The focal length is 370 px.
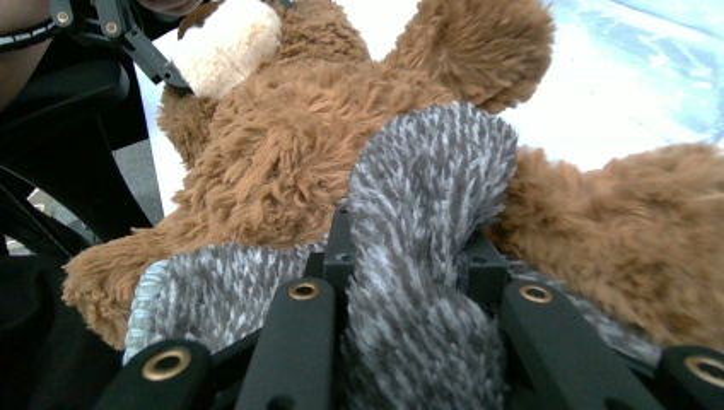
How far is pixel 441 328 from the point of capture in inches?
2.61

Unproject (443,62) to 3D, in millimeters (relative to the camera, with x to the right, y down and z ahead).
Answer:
(36, -63, 165)

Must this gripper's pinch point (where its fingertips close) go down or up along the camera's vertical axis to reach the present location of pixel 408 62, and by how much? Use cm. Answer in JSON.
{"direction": "up", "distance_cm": 7.1}

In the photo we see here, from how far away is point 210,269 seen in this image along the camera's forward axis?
0.099 meters

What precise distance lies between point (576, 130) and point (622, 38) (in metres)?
0.109

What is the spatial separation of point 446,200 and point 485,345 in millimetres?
32

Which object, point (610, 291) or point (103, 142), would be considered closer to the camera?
point (610, 291)

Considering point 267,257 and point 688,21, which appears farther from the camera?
point 688,21

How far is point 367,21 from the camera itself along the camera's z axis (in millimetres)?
389

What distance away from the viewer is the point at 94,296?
5.42 inches

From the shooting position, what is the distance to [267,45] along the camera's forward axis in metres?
0.194

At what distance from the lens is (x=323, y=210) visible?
0.452ft

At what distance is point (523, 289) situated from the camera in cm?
7.2

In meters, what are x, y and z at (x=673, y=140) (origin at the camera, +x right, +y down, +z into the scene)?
(0.182, -0.037, 0.215)

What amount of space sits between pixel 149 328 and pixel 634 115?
280 mm

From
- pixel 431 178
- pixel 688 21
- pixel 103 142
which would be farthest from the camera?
pixel 103 142

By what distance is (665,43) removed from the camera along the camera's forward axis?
26.5 centimetres

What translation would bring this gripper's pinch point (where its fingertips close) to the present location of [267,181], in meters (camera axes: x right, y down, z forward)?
(-0.045, -0.015, 0.032)

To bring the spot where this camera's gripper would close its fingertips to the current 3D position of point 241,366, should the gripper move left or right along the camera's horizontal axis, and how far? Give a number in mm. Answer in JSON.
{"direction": "left", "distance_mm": 31}

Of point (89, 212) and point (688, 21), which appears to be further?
point (89, 212)

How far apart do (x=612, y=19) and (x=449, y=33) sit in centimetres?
22.3

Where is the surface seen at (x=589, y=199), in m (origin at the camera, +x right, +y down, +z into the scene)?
(0.065, -0.002, 0.105)

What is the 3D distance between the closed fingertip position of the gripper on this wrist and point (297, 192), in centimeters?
4.3

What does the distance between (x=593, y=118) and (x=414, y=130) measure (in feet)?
0.662

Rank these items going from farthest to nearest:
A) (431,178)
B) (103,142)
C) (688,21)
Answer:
(103,142), (688,21), (431,178)

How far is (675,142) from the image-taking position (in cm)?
21.3

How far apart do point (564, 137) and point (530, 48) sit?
0.098 meters
